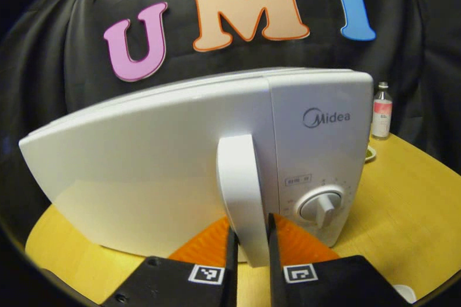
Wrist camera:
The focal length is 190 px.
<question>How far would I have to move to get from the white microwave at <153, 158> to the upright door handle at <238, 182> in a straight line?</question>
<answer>2.5 inches</answer>
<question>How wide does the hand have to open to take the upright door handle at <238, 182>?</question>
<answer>0.8 inches</answer>
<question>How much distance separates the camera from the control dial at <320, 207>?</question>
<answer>5.1 inches</answer>
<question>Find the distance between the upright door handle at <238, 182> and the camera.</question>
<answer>3.6 inches</answer>
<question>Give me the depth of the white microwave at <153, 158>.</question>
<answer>4.4 inches</answer>
